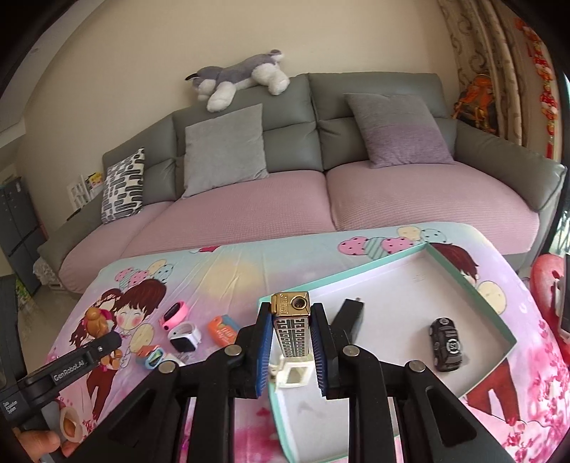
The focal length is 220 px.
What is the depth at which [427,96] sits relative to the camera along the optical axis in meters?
0.755

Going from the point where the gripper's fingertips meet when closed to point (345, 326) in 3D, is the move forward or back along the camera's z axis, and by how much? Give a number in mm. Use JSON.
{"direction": "forward", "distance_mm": 100}

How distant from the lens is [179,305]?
1.145 ft

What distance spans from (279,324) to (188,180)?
3.107 feet

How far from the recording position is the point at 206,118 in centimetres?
91.8

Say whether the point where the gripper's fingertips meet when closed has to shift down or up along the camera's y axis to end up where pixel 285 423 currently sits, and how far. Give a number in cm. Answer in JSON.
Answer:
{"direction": "down", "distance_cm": 14.9}

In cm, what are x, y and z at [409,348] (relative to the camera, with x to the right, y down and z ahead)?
(14.7, 11.8, 22.0)

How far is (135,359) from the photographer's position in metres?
0.276

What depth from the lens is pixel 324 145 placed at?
92.0 centimetres

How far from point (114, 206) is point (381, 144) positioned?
4.508ft

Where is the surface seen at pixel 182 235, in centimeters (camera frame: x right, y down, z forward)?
(-32.2, -4.7, 60.8)

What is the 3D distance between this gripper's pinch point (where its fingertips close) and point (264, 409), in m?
0.165

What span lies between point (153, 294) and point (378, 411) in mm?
475

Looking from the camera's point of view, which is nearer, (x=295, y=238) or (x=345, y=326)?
(x=345, y=326)

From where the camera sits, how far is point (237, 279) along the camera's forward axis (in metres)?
0.394

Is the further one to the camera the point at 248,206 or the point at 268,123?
the point at 268,123

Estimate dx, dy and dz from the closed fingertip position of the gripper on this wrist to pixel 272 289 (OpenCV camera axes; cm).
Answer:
(-2.8, 2.6, 23.0)

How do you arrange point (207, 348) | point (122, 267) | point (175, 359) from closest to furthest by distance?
point (175, 359), point (207, 348), point (122, 267)

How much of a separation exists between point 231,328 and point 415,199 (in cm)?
53.6

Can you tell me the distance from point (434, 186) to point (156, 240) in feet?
2.971

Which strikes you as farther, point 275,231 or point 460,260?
point 275,231

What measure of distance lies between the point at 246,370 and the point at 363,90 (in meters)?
1.144

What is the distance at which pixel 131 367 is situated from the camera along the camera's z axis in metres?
0.260

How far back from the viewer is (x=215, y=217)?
0.649 meters

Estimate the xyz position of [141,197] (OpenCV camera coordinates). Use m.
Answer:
(-0.824, -0.305, 0.998)

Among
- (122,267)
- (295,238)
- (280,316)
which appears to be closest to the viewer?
(280,316)

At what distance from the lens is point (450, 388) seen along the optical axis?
0.521 ft
